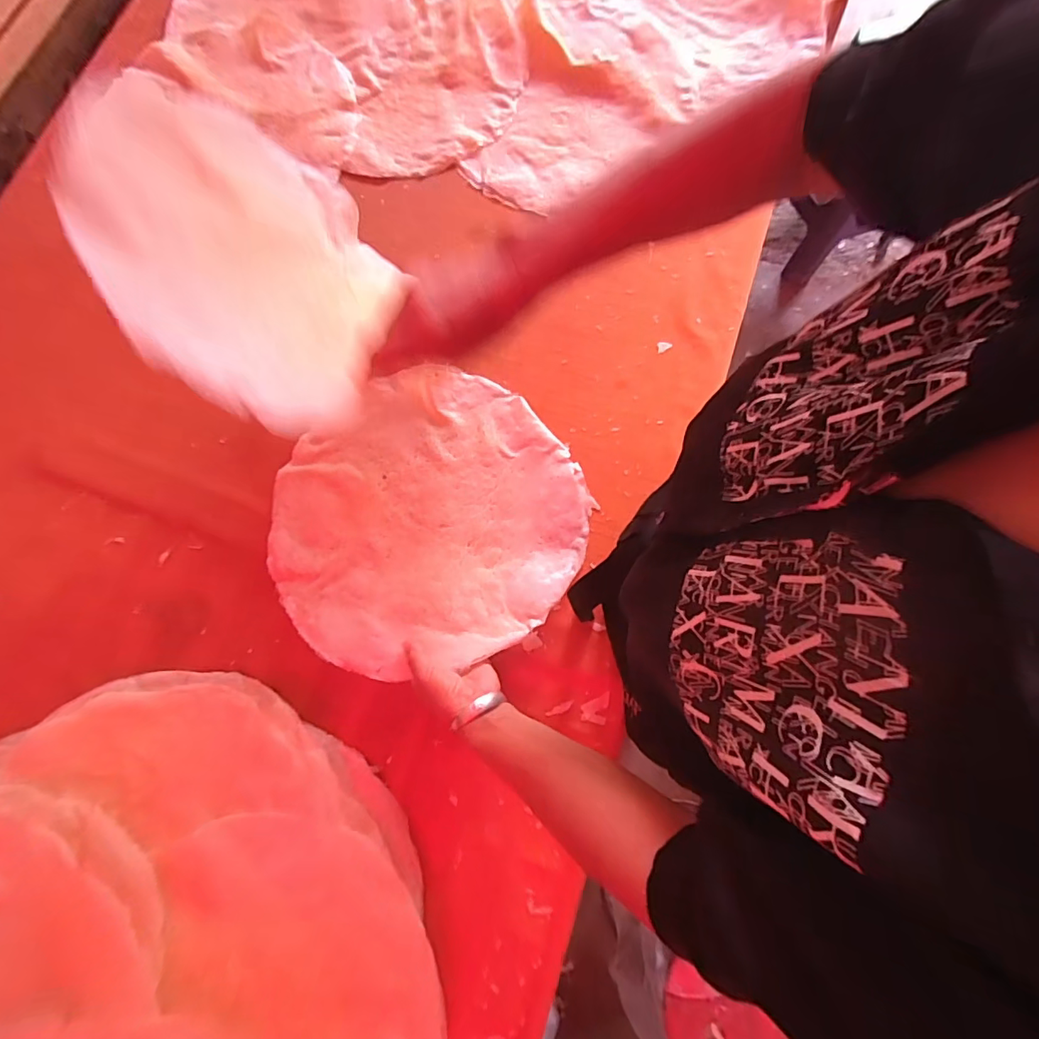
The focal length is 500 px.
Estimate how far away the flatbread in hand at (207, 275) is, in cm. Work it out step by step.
Endpoints: (54, 148), (378, 347)
Actual size ~ 32.7 cm
Apparent size = sqrt((378 - 54)**2 + (347 - 148)**2) = 380 px
Distance from the camera = focal length * actual size / apparent size = 500 * 32.7 / 380 = 43.0 cm
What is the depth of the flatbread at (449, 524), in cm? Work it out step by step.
Endpoints: (270, 524), (590, 524)
Actual size ~ 35.8 cm
Apparent size = 590 - 270 = 320 px
Distance from the camera = focal length * actual size / apparent size = 500 * 35.8 / 320 = 55.9 cm
